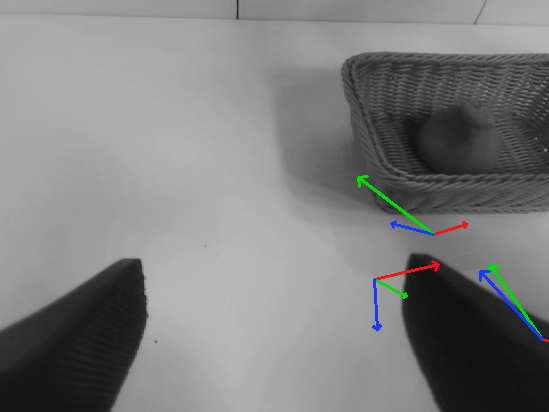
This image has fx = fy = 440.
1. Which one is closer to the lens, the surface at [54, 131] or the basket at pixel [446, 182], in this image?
The basket at pixel [446, 182]
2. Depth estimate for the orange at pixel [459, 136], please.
0.456 meters
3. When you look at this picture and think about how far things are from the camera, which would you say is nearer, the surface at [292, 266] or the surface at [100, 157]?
The surface at [292, 266]
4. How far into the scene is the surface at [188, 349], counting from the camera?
0.345 meters
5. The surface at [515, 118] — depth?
0.547 meters
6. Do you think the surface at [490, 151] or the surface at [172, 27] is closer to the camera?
The surface at [490, 151]
